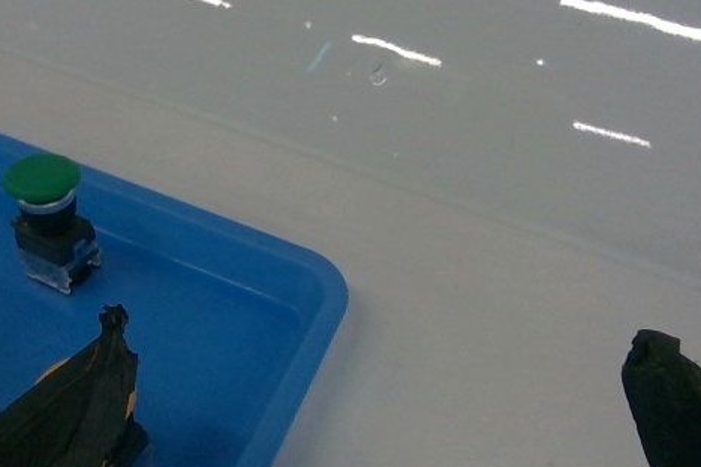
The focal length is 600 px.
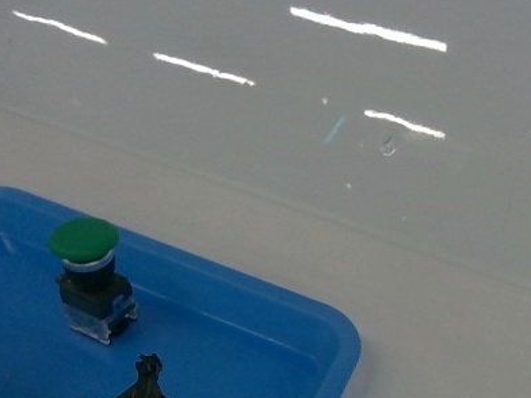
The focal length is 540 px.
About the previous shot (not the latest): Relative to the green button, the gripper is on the right.
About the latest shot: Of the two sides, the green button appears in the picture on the left.
